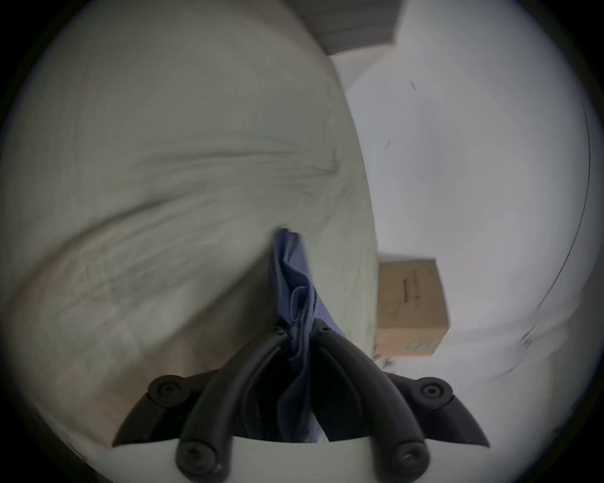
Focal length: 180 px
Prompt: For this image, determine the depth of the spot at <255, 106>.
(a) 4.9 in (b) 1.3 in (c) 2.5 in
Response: a

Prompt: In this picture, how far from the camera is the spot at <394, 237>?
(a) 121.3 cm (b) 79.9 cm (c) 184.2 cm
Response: a

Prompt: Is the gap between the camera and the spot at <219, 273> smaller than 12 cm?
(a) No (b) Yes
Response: b

